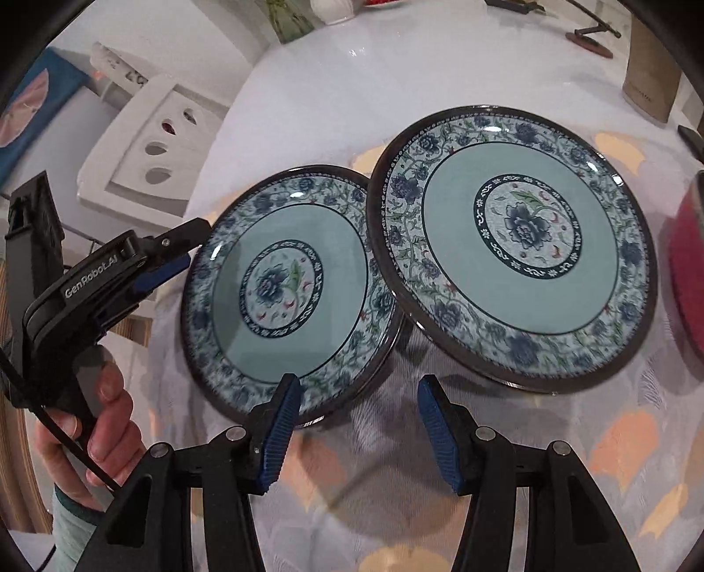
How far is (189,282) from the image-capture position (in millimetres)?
188

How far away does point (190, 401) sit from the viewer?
18.4 centimetres

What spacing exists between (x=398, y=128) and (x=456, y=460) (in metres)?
0.23

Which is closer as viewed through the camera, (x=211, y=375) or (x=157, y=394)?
(x=211, y=375)

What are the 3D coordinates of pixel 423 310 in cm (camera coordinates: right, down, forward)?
(2.9, 0.0, 11.1)

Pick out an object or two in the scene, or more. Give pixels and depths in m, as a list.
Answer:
- smaller plate [288,286]: 0.170 m

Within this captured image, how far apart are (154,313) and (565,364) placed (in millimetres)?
333

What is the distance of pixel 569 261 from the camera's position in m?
0.11

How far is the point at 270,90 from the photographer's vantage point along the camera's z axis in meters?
0.30

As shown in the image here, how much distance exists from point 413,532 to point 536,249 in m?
0.17

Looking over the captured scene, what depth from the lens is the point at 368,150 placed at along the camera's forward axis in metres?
0.18

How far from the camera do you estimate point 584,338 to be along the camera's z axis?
0.316 feet

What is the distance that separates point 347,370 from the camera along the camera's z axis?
13.7 centimetres

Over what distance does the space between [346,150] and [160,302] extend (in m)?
0.23

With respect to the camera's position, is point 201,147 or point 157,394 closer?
point 157,394

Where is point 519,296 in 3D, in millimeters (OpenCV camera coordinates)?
(79, -7, 113)

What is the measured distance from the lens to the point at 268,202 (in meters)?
0.19

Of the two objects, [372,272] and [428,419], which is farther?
[372,272]
